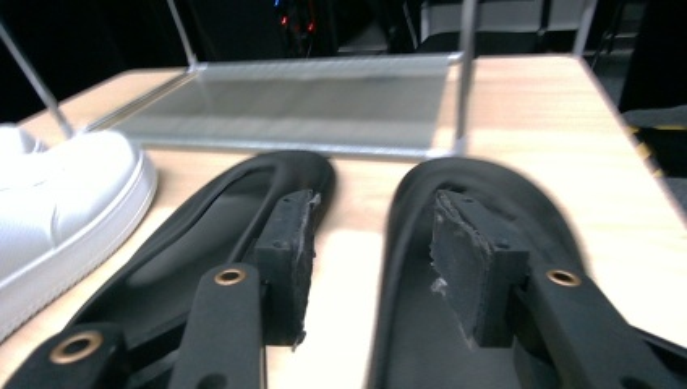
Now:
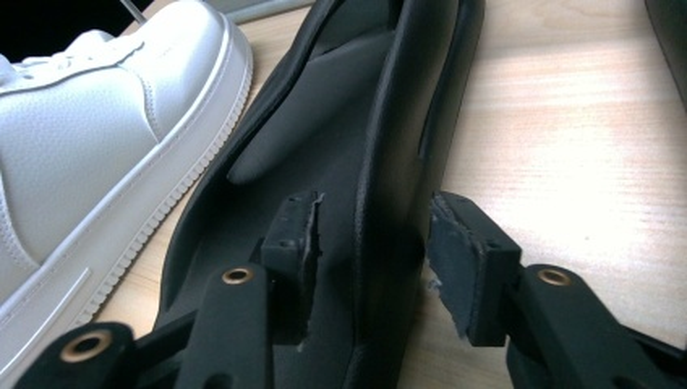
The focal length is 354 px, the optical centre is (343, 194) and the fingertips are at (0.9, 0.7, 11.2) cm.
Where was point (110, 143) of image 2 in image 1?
[8, 244]
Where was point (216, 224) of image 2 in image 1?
[102, 317]
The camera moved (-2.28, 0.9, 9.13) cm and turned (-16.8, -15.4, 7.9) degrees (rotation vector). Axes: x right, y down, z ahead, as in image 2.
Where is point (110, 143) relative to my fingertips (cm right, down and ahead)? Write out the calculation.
Match in image 1: (8, 244)
Lens distortion: small
With the camera's turn undone = (8, 244) rotated by (16.8, 15.4, -7.9) degrees = (159, 171)
Disparity in x = 159 - 110 = 49 px
Pixels from centre = 159 - 343 = -184 px
Depth = (focal length * move right - pixels from centre * move ahead) / disparity = (354 * (-2.28) - (-184) * 9.13) / 49 = (-807.12 - (-1679.92)) / 49 = 872.8 / 49 = 17.8 cm
Right of the camera = (x - centre x) * depth / focal length = (110 - 343) * 17.8 / 354 = -11.7 cm
Down from the camera = (y - centre y) * depth / focal length = (143 - 194) * 17.8 / 354 = -2.6 cm
Offset = (right, down, depth) - fingertips = (-11.7, -2.6, 17.8) - (0.9, 0.7, 11.2) = (-12.6, -3.3, 6.6) cm
Between the fingers? no
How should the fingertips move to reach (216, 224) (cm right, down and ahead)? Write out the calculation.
Match in image 1: (102, 317)
Lens distortion: too large to triangulate
Depth: about 16.1 cm
Right of the camera = (x - centre x) * depth / focal length = (216 - 343) * 16.1 / 354 = -5.8 cm
Down from the camera = (y - centre y) * depth / focal length = (224 - 194) * 16.1 / 354 = 1.4 cm
Offset = (right, down, depth) - fingertips = (-5.8, 1.4, 16.1) - (0.9, 0.7, 11.2) = (-6.7, 0.7, 4.9) cm
Between the fingers? no
